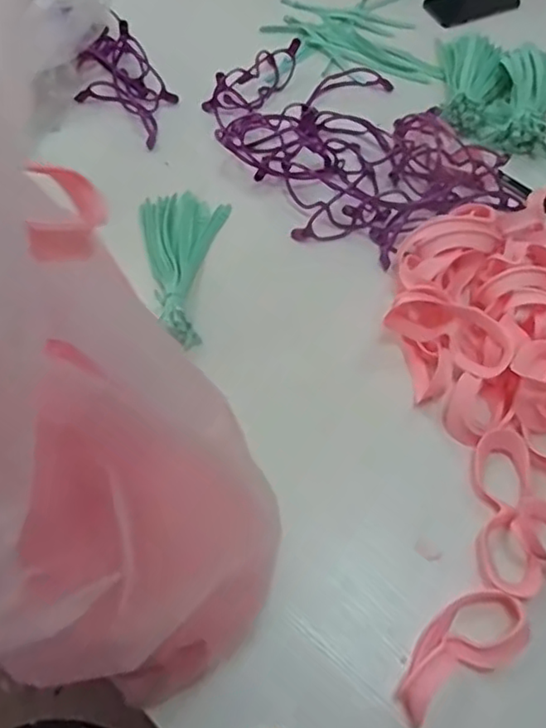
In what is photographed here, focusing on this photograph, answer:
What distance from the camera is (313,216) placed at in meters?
0.81

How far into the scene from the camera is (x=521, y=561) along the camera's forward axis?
25.48 inches

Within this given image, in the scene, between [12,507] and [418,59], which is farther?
[418,59]

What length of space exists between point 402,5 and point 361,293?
2.000 ft

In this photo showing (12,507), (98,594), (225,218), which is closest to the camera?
(12,507)

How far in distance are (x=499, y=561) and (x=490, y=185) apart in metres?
0.47

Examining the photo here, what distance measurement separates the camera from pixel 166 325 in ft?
2.40

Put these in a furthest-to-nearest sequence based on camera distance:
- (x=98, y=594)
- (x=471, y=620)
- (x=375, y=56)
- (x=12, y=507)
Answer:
1. (x=375, y=56)
2. (x=471, y=620)
3. (x=98, y=594)
4. (x=12, y=507)

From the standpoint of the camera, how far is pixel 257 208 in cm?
87.1

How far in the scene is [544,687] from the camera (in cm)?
63.2

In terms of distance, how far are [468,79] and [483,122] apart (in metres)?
0.09

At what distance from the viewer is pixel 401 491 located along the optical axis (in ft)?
2.29

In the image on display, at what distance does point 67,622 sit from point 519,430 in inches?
20.55

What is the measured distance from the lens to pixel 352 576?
2.245ft

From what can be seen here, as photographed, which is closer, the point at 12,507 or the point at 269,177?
the point at 12,507

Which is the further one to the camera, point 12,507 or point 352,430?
point 352,430

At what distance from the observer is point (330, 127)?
35.22 inches

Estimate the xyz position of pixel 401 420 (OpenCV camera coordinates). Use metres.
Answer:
(0.141, 0.059, 0.726)

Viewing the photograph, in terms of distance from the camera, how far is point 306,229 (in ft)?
2.68

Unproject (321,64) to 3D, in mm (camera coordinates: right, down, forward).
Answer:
(76, -474, 973)

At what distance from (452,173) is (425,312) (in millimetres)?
217

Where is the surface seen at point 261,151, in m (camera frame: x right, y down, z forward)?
(-0.016, -0.300, 0.888)

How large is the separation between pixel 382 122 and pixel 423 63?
162 millimetres
